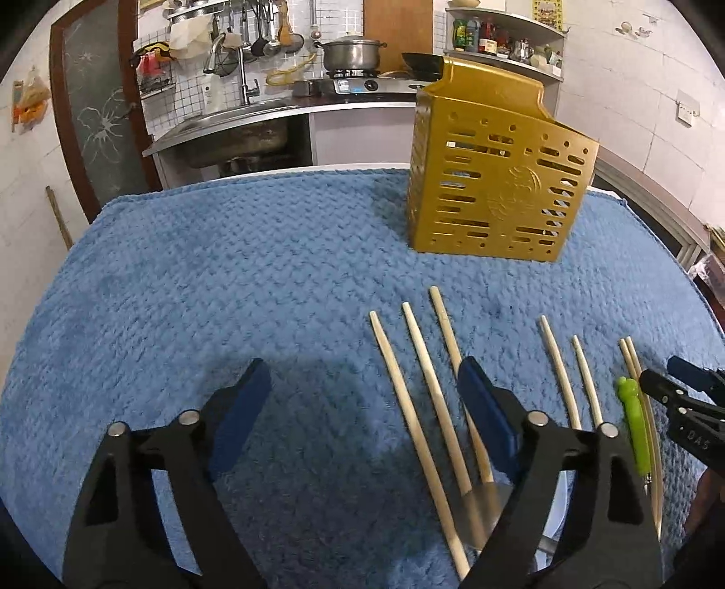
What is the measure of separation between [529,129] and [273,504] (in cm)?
27.4

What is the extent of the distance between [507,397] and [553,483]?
38mm

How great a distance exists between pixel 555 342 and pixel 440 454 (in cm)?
11.2

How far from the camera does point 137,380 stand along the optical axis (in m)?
0.139

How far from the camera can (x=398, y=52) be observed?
3.693ft

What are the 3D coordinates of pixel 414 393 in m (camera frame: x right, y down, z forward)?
(0.029, 0.058, 0.146)

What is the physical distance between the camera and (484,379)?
9.0 centimetres

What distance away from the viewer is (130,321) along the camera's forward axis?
17.2 cm

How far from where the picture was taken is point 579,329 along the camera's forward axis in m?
0.173

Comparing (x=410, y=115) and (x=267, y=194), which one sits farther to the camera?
(x=410, y=115)

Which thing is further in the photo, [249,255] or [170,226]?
[170,226]

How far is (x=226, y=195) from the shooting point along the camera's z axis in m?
0.316

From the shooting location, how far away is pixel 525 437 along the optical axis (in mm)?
63

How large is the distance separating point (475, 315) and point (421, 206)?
3.60 inches

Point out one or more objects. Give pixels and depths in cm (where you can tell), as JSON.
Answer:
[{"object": "yellow slotted utensil holder", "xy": [494, 181], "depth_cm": 18.2}, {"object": "sink", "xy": [236, 127], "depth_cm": 80.3}, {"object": "blue cloth", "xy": [227, 272], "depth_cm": 21.4}, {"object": "green bear-handled knife", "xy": [635, 422]}]

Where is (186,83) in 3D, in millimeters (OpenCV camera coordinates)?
(-875, -1029, 902)

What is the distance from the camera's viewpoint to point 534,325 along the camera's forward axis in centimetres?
17.8

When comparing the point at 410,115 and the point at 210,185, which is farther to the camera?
the point at 410,115
